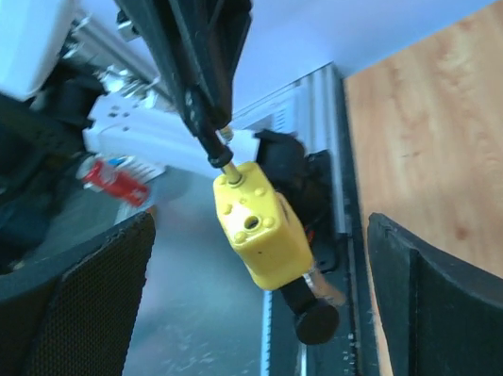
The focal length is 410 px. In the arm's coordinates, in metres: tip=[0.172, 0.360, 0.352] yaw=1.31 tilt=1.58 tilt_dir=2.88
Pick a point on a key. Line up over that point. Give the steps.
Key: at (313, 314)
Spot straight below the gripper: (282, 237)
Gap right in the picture ≈ -0.012 m, after correcting for the viewing angle (in raw pixels, the point is right of the landing spot)
Gap up in the picture ≈ -0.014 m
Picture right, in the arm's axes = (cos(yaw), sin(yaw)) = (cos(1.31), sin(1.31)) = (0.258, 0.966)
Picture up, in the arm's axes = (-sin(yaw), cos(yaw)) = (-0.966, 0.258)
Move = gap right × picture right + gap up × picture up = -0.012 × (0.258, 0.966) + (-0.014) × (-0.966, 0.258) = (0.010, -0.015) m
Target = tip + move = (0.172, 0.360) + (0.010, -0.015) = (0.182, 0.345) m
Length of the move = √(0.010² + (-0.015)²) = 0.018 m
Lined up before the move (within 0.02 m)? 0.018 < 0.02, so yes
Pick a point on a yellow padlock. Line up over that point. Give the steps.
Yellow padlock: at (262, 231)
Spot straight below the gripper: (282, 237)
Gap right in the picture ≈ -0.006 m
Gap up in the picture ≈ 0.003 m
Picture right, in the arm's axes = (cos(yaw), sin(yaw)) = (cos(1.31), sin(1.31)) = (0.258, 0.966)
Picture up, in the arm's axes = (-sin(yaw), cos(yaw)) = (-0.966, 0.258)
Move = gap right × picture right + gap up × picture up = -0.006 × (0.258, 0.966) + 0.003 × (-0.966, 0.258) = (-0.004, -0.005) m
Target = tip + move = (0.172, 0.360) + (-0.004, -0.005) = (0.168, 0.355) m
Length of the move = √((-0.004)² + (-0.005)²) = 0.006 m
Lined up before the move (within 0.02 m)? 0.006 < 0.02, so yes
